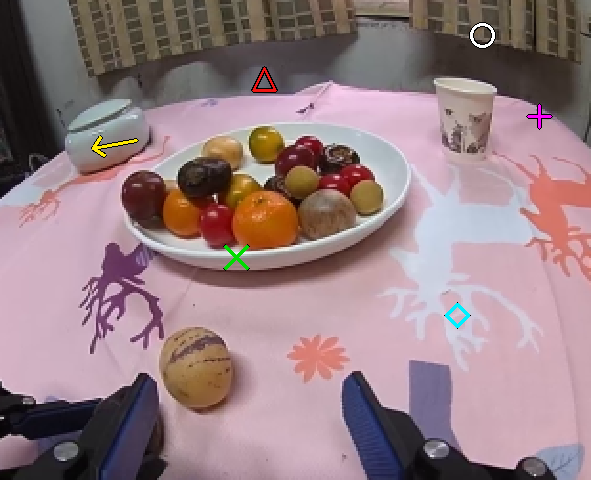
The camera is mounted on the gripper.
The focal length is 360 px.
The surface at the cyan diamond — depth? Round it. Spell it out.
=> Twenty centimetres
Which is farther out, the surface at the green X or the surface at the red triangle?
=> The surface at the red triangle
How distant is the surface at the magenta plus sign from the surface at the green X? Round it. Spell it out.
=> Fifty-four centimetres
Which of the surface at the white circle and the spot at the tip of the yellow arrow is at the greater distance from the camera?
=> The surface at the white circle
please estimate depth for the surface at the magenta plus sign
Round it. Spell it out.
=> Forty-five centimetres
